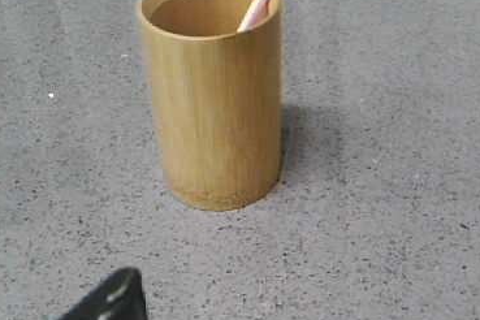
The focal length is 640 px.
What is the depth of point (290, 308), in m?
0.356
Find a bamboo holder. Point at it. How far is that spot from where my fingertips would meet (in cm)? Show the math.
Where the fingertips would meet: pixel (330, 309), depth ≈ 11.7 cm
Bamboo holder: pixel (212, 76), depth ≈ 34.2 cm
Ahead = object depth - fingertip depth = 34.2 - 11.7 = 22.5 cm
Right of the fingertips ≈ -5.7 cm
Down from the fingertips ≈ -6.2 cm
Straight-line distance = √(ahead² + right² + down²) = √(22.5² + (-5.7)² + (-6.2)²) = 24.0 cm
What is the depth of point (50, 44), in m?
0.559
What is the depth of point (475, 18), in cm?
62.6
